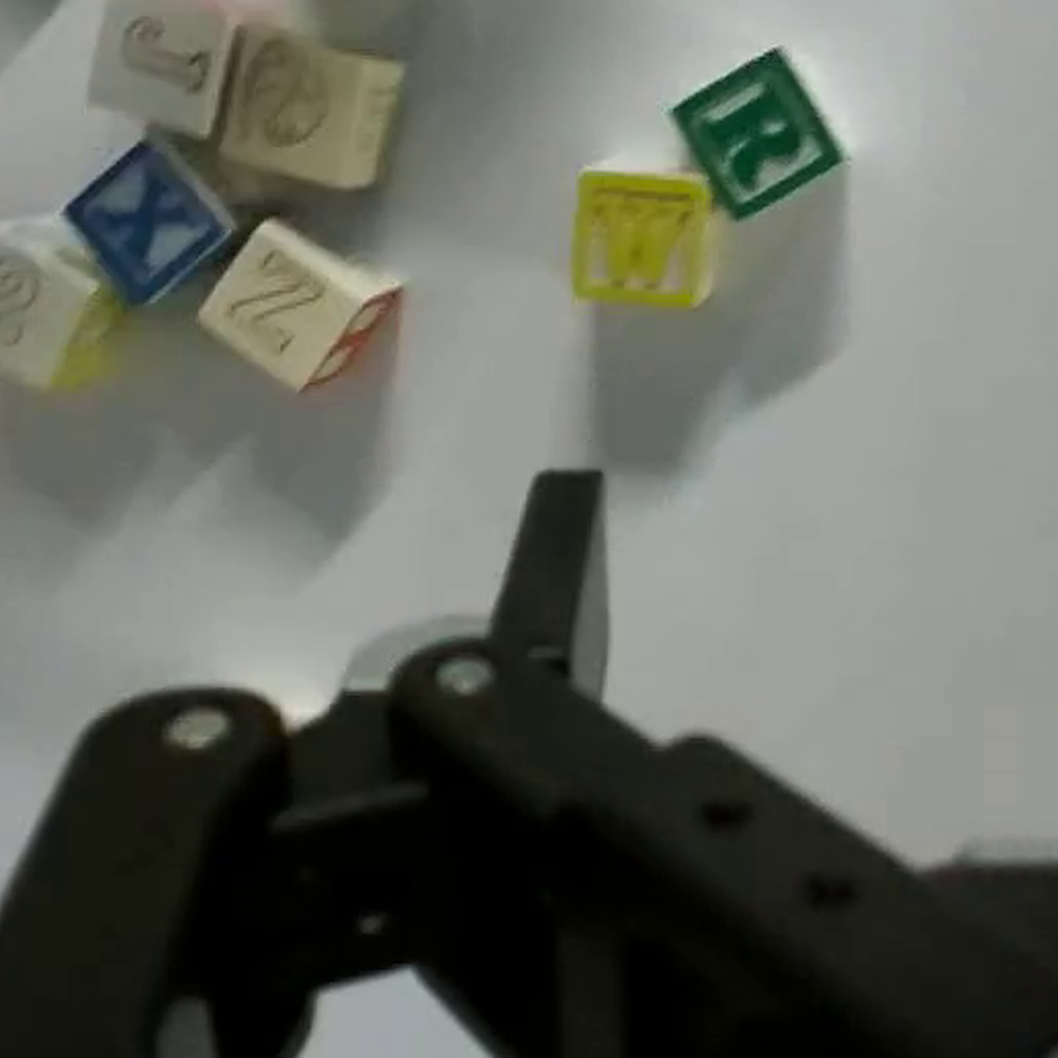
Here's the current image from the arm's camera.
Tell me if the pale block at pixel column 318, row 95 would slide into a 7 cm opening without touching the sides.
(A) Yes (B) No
A
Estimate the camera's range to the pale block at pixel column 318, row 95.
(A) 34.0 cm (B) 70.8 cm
A
